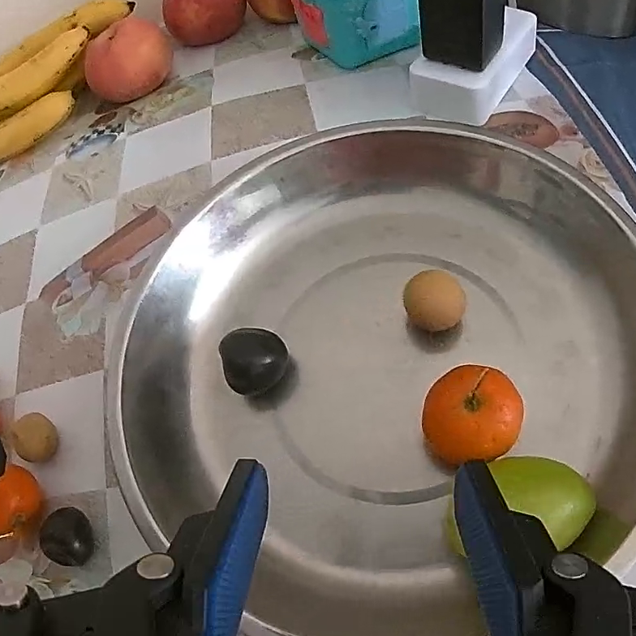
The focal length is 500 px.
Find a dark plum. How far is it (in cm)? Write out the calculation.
Pixel: (254, 359)
Endpoints: (223, 371), (291, 355)
Size in the image = √((291 - 223)² + (371 - 355)²) = 70 px
Actual size ≈ 2.9 cm
Depth = focal length · actual size / size in the image = 500 · 2.9 / 70 = 20.7 cm
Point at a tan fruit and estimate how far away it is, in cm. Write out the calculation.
Pixel: (434, 300)
Endpoints: (425, 271), (444, 330)
Size in the image = √((444 - 425)² + (330 - 271)²) = 62 px
Actual size ≈ 2.6 cm
Depth = focal length · actual size / size in the image = 500 · 2.6 / 62 = 21.0 cm
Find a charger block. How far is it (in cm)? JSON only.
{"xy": [460, 10], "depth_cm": 21.3}
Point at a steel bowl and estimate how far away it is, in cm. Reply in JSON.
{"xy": [165, 307], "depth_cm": 21.4}
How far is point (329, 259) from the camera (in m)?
0.238
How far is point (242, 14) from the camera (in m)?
0.350
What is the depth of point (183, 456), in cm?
19.5
